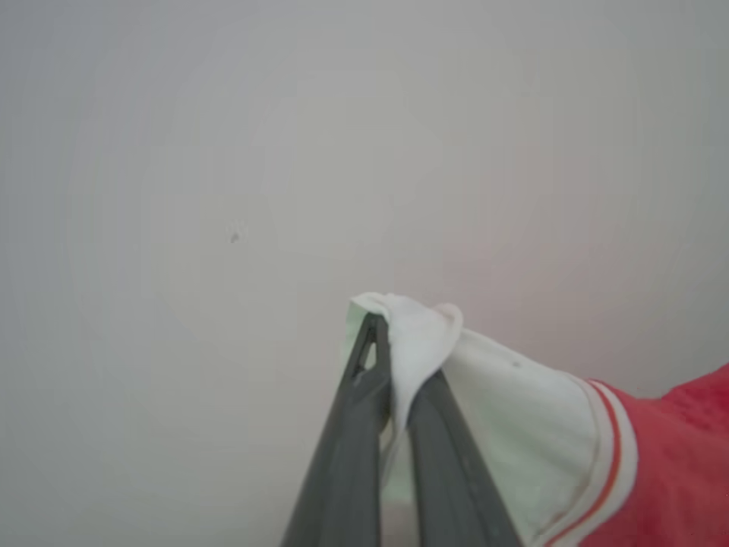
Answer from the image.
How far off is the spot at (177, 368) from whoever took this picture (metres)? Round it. The depth is 0.34 metres.
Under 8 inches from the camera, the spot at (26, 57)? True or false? False.
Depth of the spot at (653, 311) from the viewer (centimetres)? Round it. Roughly 33 centimetres from the viewpoint.
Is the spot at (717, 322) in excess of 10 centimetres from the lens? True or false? True.
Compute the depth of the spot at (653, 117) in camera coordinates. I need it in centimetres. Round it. 27 centimetres from the camera.
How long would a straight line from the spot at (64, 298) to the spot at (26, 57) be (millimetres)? Around 185 millimetres, point to point.
